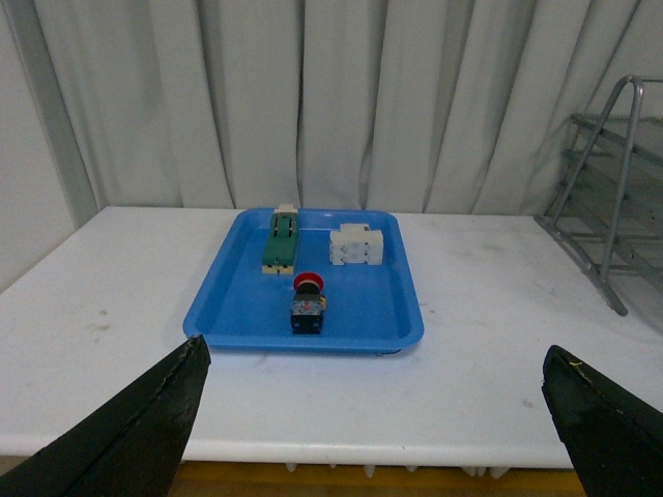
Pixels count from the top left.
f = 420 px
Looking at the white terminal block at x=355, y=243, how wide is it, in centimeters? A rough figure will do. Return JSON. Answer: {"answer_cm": 7}
